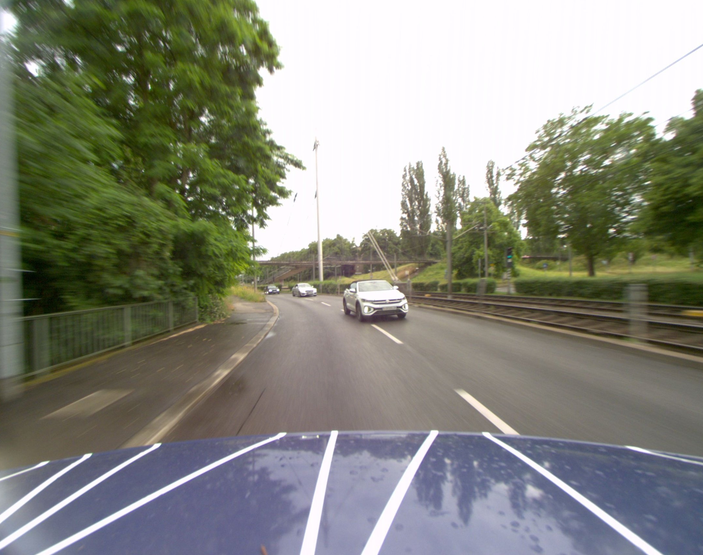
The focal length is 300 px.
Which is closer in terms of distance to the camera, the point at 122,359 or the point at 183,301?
the point at 122,359

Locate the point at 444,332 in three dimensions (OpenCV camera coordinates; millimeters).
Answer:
(2605, 1592, 8571)

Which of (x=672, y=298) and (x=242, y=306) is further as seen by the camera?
(x=242, y=306)

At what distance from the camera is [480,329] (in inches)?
343

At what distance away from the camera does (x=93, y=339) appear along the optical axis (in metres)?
6.02

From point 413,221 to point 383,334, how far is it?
74.6 meters

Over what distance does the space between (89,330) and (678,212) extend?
30005 millimetres

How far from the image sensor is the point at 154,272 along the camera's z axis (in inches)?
326

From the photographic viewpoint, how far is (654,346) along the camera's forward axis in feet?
22.3

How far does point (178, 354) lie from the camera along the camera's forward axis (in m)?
6.68

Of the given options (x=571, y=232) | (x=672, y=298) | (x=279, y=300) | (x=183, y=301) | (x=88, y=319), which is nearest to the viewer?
(x=88, y=319)

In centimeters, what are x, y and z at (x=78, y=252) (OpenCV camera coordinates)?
(-616, -56, 629)

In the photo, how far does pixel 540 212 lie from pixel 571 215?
7.56ft

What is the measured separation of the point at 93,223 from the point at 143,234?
3.02ft

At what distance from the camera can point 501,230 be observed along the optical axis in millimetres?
51015

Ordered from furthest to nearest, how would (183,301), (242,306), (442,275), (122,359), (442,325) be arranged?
1. (442,275)
2. (242,306)
3. (442,325)
4. (183,301)
5. (122,359)

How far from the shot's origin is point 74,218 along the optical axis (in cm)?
642

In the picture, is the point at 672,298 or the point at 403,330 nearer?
the point at 403,330

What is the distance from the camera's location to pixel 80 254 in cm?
591

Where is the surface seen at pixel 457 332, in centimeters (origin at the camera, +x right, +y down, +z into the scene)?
(295, 157, 853)

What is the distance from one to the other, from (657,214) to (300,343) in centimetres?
2480

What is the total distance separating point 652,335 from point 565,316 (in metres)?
2.56

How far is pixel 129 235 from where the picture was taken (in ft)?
21.9
